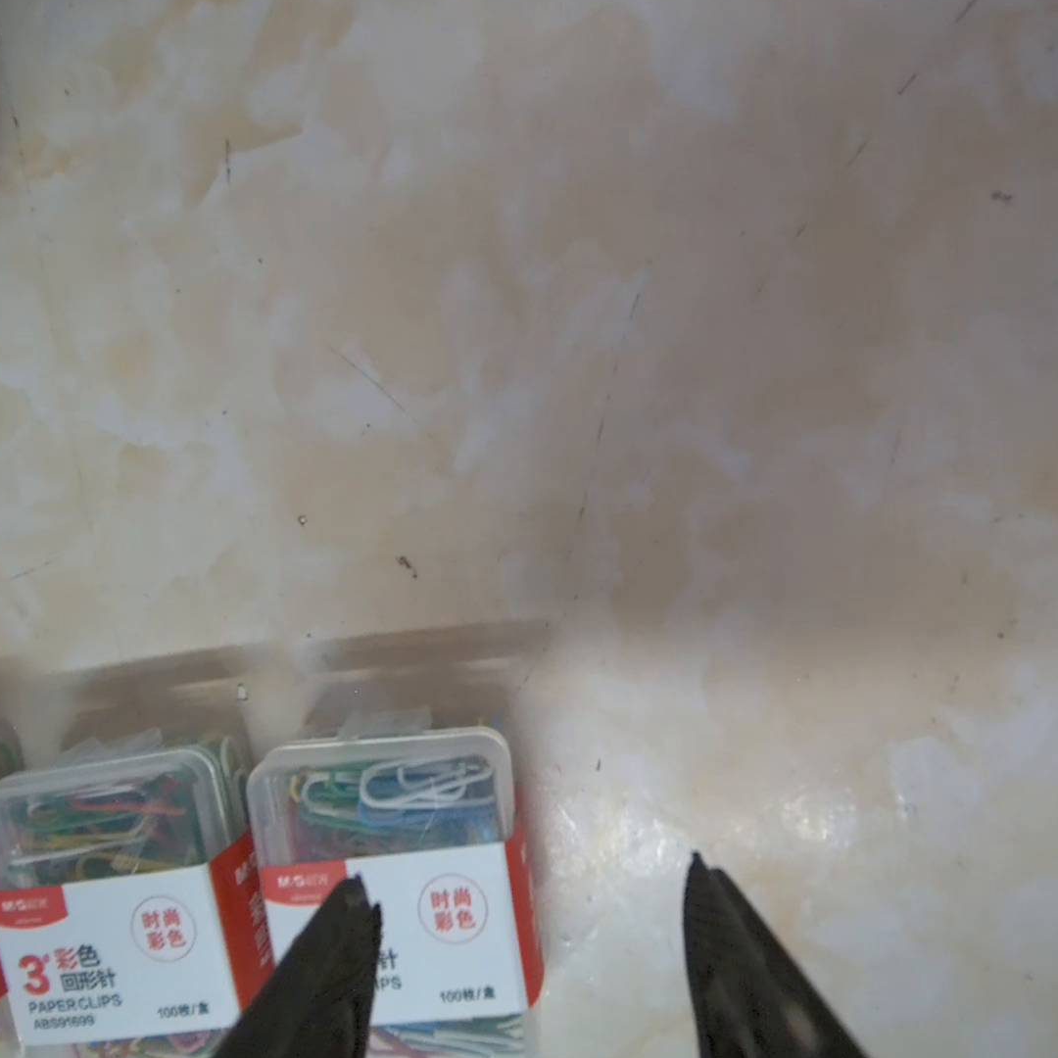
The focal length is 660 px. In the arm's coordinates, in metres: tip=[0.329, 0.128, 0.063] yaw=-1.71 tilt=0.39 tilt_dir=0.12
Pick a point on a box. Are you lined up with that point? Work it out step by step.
Box: at (116, 862)
Where the gripper would land: (560, 769)
Gap right in the picture ≈ -0.086 m
Gap up in the picture ≈ -0.012 m
Picture right, in the arm's axes = (cos(yaw), sin(yaw)) = (cos(-1.71), sin(-1.71)) = (-0.139, -0.990)
Picture up, in the arm's axes = (-sin(yaw), cos(yaw)) = (0.990, -0.139)
Move = gap right × picture right + gap up × picture up = -0.086 × (-0.139, -0.990) + (-0.012) × (0.990, -0.139) = (0.000, 0.087) m
Target = tip + move = (0.329, 0.128) + (0.000, 0.087) = (0.329, 0.215) m
Distance to move = √(0.000² + 0.087²) = 0.087 m
Lined up (within 0.02 m)? 0.087 ≥ 0.02, so no
